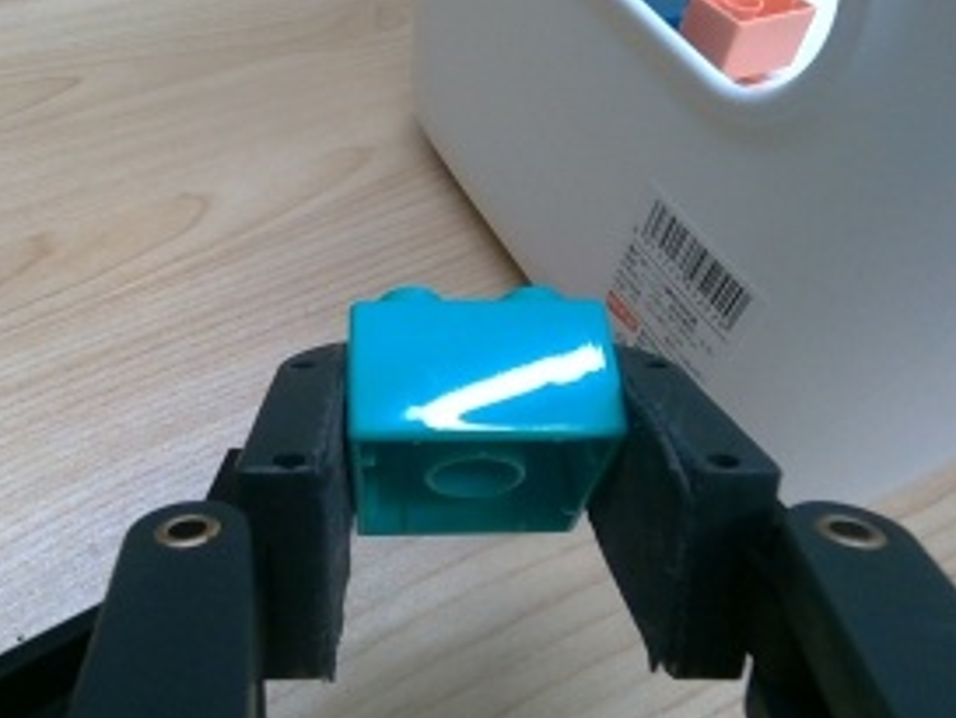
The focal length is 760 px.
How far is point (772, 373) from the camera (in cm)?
12.4
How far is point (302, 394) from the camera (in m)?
0.088
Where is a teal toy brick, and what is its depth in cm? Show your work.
Location: (485, 425)
Edges: (348, 411), (621, 411)
Size in pixels = 621 - 348 = 273 px
Real size ≈ 3.2 cm
Depth = focal length × real size / size in pixels = 760 × 3.2 / 273 = 8.9 cm
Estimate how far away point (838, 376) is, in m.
0.117
